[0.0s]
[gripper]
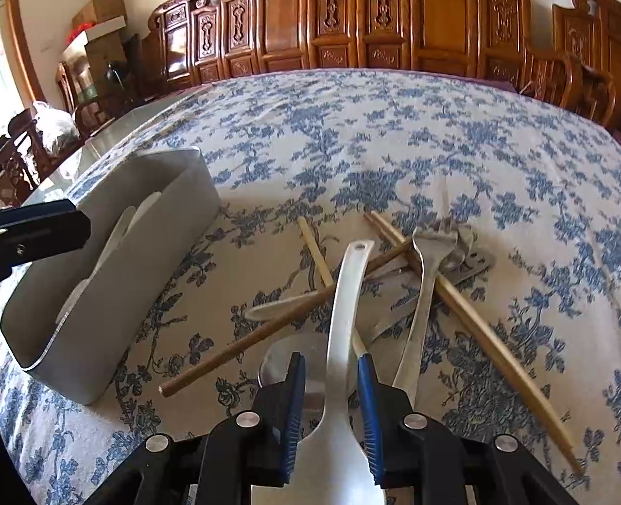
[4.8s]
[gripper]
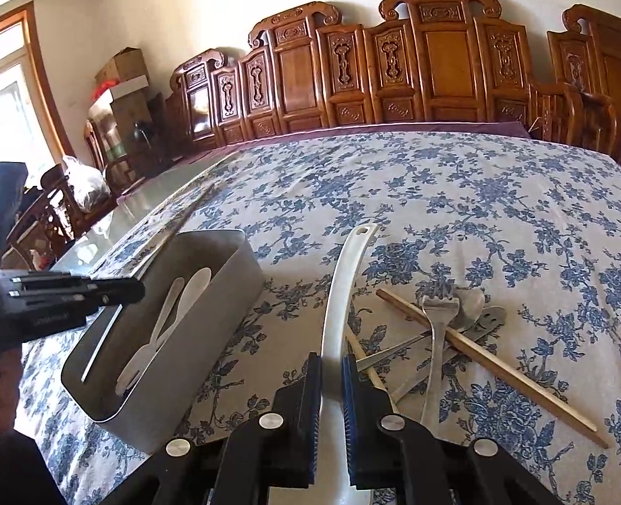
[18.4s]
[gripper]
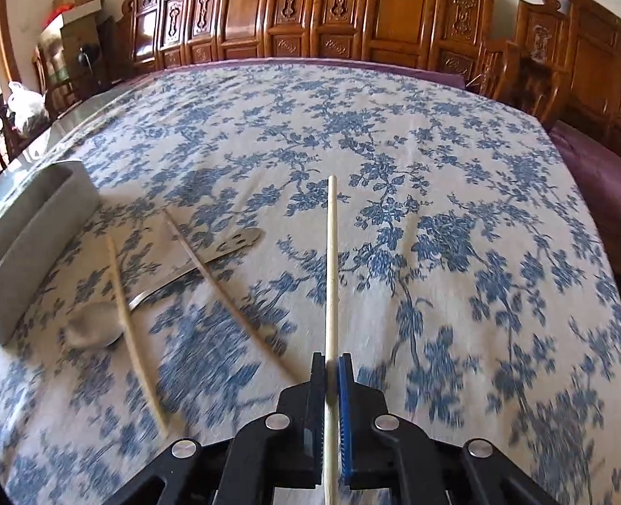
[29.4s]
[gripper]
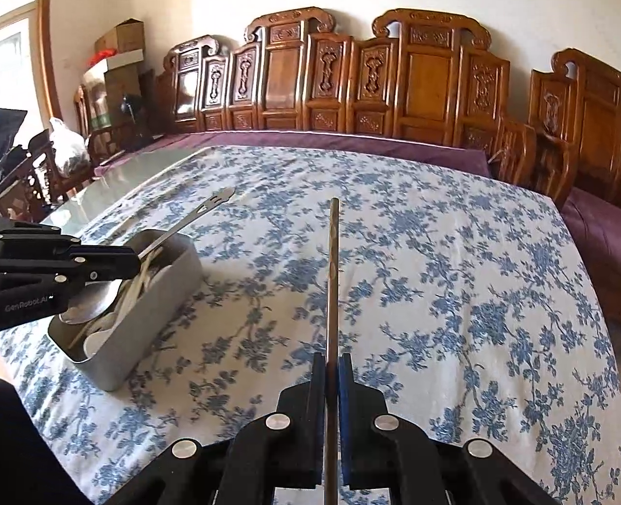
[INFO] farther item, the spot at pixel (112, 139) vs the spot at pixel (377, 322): spot at pixel (112, 139)
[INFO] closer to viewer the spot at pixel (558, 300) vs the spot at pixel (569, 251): spot at pixel (558, 300)
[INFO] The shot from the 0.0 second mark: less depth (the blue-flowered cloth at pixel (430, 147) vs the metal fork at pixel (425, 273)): metal fork
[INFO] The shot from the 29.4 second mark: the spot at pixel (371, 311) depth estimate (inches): 12.0
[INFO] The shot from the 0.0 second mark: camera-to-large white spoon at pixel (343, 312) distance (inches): 5.1
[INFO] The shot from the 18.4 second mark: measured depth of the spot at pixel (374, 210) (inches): 9.1
